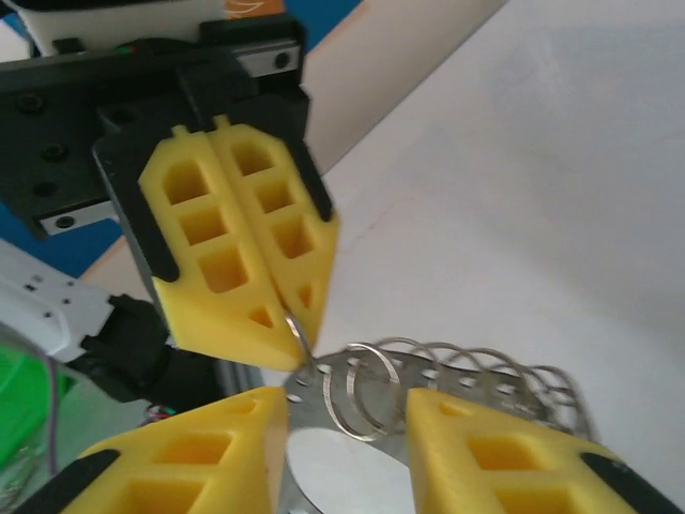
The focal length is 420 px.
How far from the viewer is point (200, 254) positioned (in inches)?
3.90

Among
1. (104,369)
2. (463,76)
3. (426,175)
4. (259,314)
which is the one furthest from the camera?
(463,76)

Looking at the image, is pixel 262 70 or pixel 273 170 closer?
pixel 273 170

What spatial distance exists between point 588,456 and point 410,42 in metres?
0.78

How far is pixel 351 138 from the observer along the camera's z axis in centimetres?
76.1

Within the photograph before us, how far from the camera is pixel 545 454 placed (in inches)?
2.52

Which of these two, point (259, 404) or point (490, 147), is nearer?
point (259, 404)

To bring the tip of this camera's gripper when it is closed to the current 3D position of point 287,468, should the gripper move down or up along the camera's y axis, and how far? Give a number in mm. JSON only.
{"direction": "down", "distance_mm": 141}

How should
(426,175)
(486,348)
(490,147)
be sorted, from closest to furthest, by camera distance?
(486,348) < (490,147) < (426,175)

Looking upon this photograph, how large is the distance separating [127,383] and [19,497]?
1.299 feet

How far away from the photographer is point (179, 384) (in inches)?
17.40

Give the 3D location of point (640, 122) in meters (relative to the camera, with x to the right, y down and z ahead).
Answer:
(0.248, -0.111, 0.344)

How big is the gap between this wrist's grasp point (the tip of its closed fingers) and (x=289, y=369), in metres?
0.02

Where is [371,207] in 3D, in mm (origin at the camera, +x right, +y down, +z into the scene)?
(39, -61, 515)

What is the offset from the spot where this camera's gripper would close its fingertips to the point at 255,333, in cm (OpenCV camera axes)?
(-2.2, -1.5, 0.6)

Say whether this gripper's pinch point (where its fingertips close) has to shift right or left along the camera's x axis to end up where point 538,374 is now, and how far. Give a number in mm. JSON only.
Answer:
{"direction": "right", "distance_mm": 122}

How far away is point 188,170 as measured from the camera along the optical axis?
105 mm

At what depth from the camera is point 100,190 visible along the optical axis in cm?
13.1

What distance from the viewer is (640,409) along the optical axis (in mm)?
224

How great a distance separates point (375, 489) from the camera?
0.29 meters

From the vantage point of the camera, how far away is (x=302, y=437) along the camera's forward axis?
1.170 feet

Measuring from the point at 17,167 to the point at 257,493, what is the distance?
10.4 cm

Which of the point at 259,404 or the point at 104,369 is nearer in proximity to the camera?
the point at 259,404

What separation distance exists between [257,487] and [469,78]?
0.60 meters

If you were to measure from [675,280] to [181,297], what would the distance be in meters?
0.29

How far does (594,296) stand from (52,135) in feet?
0.99

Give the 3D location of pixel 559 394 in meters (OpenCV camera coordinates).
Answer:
(0.132, 0.083, 0.251)
